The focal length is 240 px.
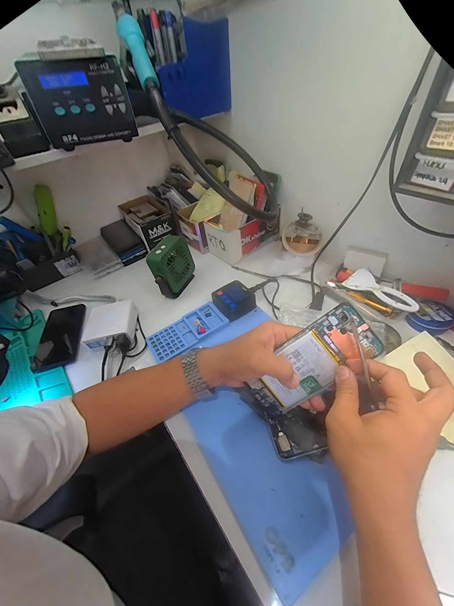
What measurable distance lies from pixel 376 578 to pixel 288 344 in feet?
0.626

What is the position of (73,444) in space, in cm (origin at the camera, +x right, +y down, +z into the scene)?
(-19.3, 17.8, 29.5)

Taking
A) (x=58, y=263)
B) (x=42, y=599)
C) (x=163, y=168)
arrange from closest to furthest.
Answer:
(x=42, y=599), (x=58, y=263), (x=163, y=168)

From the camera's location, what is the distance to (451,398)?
0.222m

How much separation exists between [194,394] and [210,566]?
1.280 ft

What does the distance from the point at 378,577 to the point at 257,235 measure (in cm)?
55.4

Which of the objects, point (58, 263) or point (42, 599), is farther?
point (58, 263)

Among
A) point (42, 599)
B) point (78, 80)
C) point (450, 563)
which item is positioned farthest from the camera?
point (78, 80)

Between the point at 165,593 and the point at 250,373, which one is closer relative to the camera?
the point at 250,373

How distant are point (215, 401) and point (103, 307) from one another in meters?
0.299

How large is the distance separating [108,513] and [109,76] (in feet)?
2.540

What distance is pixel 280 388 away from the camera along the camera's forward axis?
296mm

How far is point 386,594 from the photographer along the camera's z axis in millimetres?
163

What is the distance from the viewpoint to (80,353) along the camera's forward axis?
0.444 m

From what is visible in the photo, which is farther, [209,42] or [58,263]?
[58,263]

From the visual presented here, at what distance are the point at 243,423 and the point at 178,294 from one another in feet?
1.002

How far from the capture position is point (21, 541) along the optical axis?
8.40 inches

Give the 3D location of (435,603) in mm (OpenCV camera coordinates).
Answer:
(144, 207, 162)

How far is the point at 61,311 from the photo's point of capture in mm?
740

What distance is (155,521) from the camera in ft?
1.524

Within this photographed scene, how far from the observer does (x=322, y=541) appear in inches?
9.55

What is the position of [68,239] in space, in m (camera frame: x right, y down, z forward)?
(-0.398, -0.158, 0.589)

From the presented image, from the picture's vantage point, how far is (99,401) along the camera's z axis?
31.8 cm
